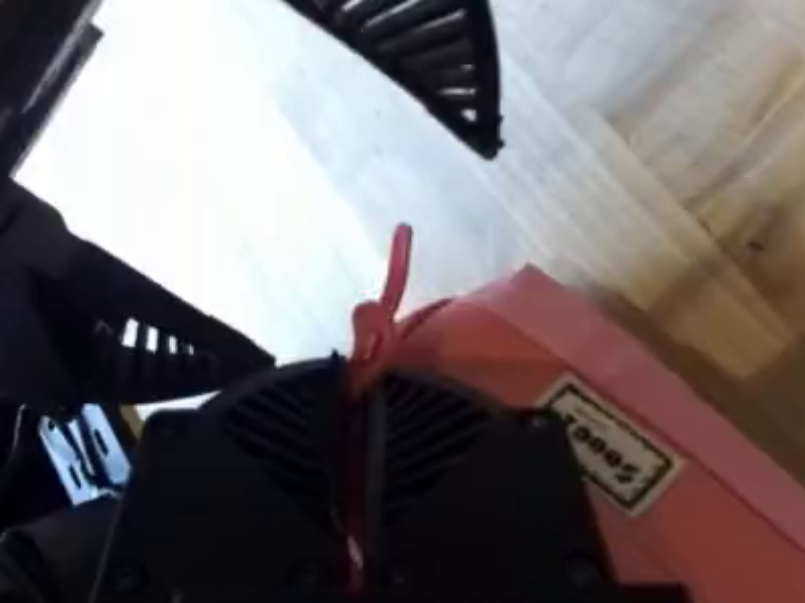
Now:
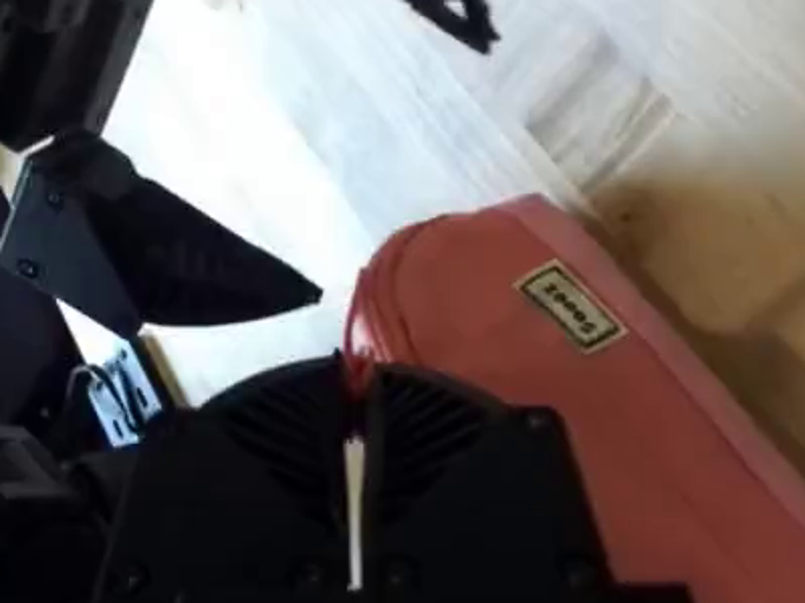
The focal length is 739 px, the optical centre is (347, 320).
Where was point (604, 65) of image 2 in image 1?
[728, 30]
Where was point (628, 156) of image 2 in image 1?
[760, 159]
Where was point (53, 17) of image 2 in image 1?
moved
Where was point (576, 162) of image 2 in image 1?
[678, 165]
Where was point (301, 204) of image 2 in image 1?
[292, 212]
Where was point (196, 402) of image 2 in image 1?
hidden
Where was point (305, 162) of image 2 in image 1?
[297, 158]
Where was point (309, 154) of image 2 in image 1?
[302, 148]
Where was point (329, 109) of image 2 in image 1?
[327, 90]
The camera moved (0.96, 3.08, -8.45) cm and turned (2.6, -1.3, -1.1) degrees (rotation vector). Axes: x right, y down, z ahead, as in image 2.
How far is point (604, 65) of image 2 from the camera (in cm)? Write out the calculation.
Same point in image 1: (728, 30)
Lens distortion: small
With the camera's turn undone = (728, 30) rotated by (-2.6, 1.3, 1.1) degrees = (748, 72)
Parallax in x = 748 - 604 = 144 px
Pixels from centre = 748 - 347 = 401 px
Depth = (focal length * move right - pixels from centre * move ahead) / parallax = (739 * 0.96 - 401 * (-8.45)) / 144 = (709.44 - (-3388.45)) / 144 = 4097.89 / 144 = 28.5 cm
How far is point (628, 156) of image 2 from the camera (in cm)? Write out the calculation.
Same point in image 1: (760, 159)
Lens distortion: small
With the camera's turn undone = (760, 159) rotated by (-2.6, 1.3, 1.1) degrees = (781, 200)
Parallax in x = 781 - 628 = 153 px
Pixels from centre = 781 - 347 = 434 px
Depth = (focal length * move right - pixels from centre * move ahead) / parallax = (739 * 0.96 - 434 * (-8.45)) / 153 = (709.44 - (-3667.3)) / 153 = 4376.74 / 153 = 28.6 cm
